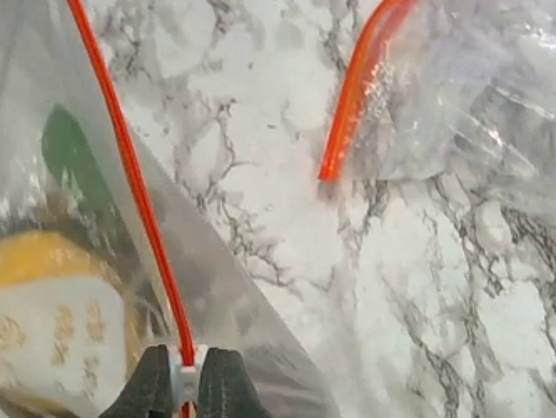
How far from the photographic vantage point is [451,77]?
49.0 centimetres

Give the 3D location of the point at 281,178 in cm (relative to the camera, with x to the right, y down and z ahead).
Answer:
(0.1, -2.0, 45.4)

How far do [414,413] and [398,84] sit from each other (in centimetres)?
22.9

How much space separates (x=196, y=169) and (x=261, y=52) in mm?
109

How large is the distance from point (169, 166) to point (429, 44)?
211 millimetres

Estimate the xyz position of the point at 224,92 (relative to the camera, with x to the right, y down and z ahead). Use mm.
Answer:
(-40, -83, 486)

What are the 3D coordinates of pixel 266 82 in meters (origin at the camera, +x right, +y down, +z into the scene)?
(-0.010, -0.090, 0.490)

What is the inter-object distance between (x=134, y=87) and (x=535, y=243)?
0.297 metres

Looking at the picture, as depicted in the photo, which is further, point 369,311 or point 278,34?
point 278,34

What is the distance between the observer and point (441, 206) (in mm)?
447

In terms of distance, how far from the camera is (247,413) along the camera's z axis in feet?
0.322

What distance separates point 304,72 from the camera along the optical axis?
49.5cm

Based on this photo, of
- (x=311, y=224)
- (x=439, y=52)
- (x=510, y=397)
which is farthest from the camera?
(x=439, y=52)

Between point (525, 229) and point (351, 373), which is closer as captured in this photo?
point (351, 373)

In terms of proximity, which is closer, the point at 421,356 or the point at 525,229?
the point at 421,356

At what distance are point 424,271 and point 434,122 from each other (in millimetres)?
110

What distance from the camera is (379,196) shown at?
0.449m

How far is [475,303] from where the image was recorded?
0.416 m

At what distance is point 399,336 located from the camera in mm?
405

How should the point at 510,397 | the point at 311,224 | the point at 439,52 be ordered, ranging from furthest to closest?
the point at 439,52 → the point at 311,224 → the point at 510,397

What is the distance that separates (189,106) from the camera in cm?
48.1

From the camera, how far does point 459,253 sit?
431 millimetres
